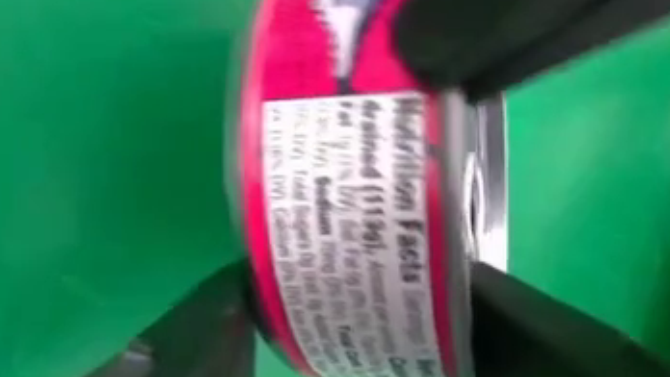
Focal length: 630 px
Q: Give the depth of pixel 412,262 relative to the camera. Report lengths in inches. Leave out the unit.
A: 3.1
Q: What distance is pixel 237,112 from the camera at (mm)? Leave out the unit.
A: 82
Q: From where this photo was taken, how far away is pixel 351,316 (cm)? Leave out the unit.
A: 8.3
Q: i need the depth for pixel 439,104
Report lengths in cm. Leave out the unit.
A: 7.3
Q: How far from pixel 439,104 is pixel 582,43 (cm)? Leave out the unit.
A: 1.6
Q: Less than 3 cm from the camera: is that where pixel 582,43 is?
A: No
